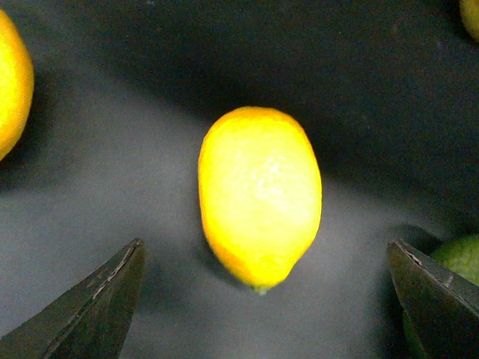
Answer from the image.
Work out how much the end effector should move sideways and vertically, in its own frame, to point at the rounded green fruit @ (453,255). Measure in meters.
right by 0.105m; down by 0.041m

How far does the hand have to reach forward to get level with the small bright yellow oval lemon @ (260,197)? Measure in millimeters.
27mm

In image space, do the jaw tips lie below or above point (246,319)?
above

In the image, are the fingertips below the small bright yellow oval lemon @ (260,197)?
yes

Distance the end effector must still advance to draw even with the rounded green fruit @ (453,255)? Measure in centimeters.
4.0cm

